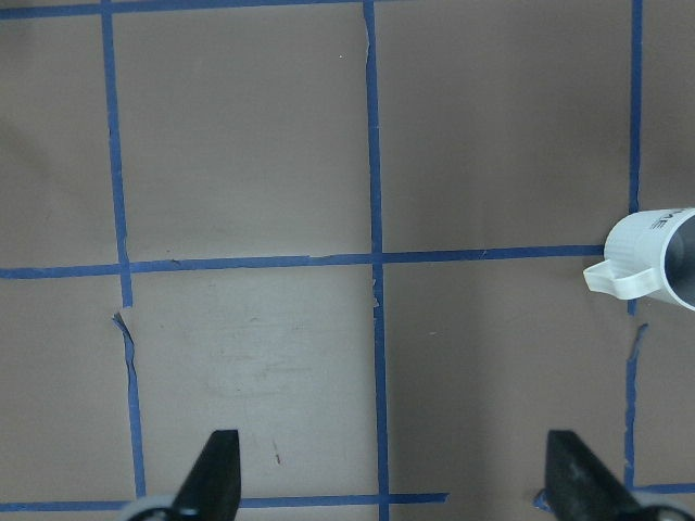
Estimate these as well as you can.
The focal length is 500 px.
> Identify the one closer to the camera: the spot at pixel (206, 131) or the spot at pixel (636, 289).
spot at pixel (636, 289)
> Is the spot at pixel (28, 396) nearer than 1.2 m to the camera or not? Write 1 for yes and 0 for no.
1
> Tell me if the spot at pixel (279, 345) is nearer to the camera than 1.2 m. Write 1 for yes and 0 for no.
1
> How far does the camera sit from the spot at pixel (91, 271)? Measure in metres. Digits only.
0.480
> Let me know the depth of the spot at pixel (618, 230). Measure in metres. Digits only.
0.453
> In this picture, how far from the camera is the spot at pixel (232, 48)? Measure in metres. Digits only.
0.460
